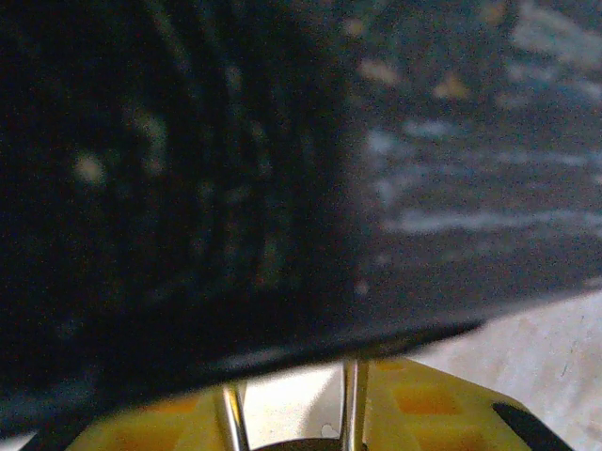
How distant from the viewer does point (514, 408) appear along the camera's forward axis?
0.06 meters

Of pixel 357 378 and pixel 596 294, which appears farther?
pixel 596 294

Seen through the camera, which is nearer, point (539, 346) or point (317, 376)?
point (317, 376)

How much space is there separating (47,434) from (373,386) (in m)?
0.05

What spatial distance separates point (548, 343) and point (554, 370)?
0.067 feet

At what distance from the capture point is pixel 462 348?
17.1cm

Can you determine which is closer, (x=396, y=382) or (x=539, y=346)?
(x=396, y=382)

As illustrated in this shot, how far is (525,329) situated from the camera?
193 mm

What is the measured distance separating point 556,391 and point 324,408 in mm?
163

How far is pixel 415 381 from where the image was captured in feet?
0.23

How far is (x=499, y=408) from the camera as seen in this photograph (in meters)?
0.06

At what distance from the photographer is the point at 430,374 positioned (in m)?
0.07

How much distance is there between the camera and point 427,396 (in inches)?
2.80

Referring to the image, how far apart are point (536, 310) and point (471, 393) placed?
16.2 centimetres

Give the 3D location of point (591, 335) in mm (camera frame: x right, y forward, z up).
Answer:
(183, 226, -66)

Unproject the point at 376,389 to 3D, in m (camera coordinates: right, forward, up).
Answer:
(0.015, 0.068, -0.030)

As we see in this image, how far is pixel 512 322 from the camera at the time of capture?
7.36 inches

